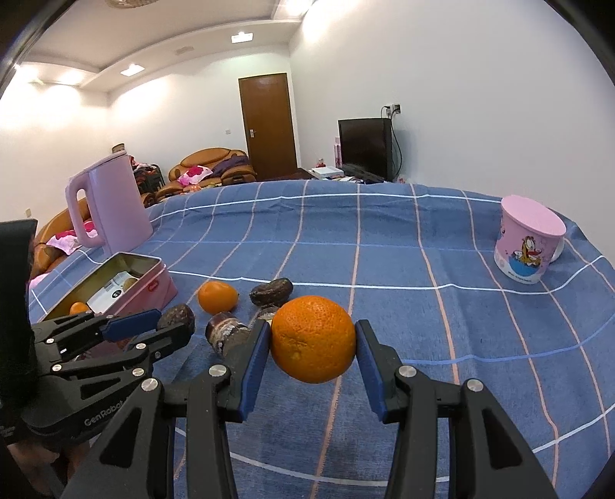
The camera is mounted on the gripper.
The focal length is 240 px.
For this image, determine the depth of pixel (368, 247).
Around 307 mm.
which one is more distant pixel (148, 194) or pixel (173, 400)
Pixel (148, 194).
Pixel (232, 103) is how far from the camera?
Around 3283 mm.
